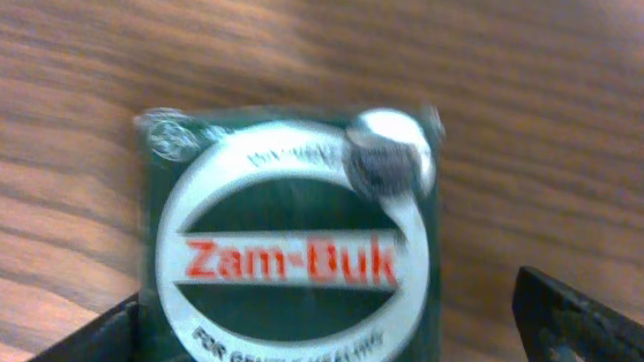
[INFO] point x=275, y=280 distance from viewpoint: 7.8cm
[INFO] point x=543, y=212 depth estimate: 10.1cm
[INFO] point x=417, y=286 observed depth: 7.7cm
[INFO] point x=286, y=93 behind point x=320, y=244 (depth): 2.7cm
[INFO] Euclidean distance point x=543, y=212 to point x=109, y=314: 10.7cm
